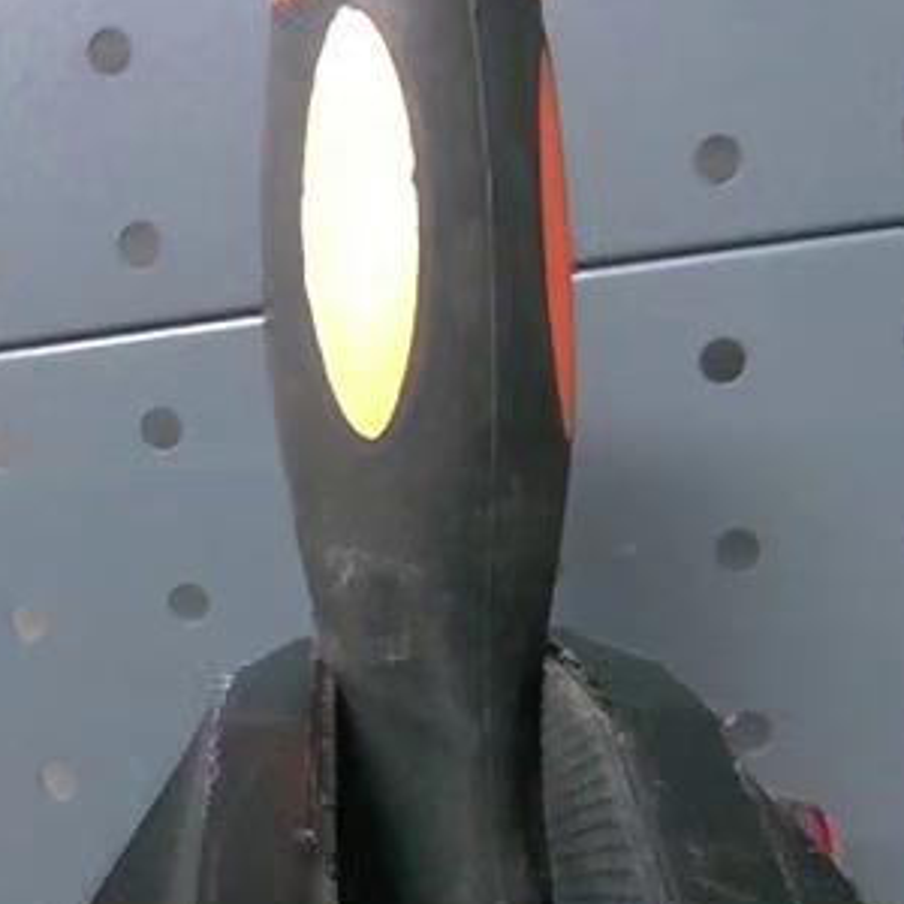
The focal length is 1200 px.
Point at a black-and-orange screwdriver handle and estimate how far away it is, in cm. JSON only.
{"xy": [414, 209], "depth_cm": 8.0}
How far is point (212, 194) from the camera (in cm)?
16.5
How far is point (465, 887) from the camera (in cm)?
8.7
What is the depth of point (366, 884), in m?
0.087
